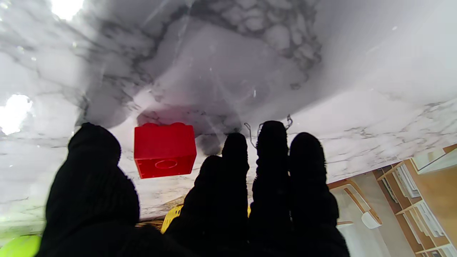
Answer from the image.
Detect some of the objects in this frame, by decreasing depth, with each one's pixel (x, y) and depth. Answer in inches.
1. wooden bookshelf: [437, 190]; 24.1 in
2. yellow plastic basket: [175, 212]; 12.2 in
3. red toy block: [170, 150]; 4.1 in

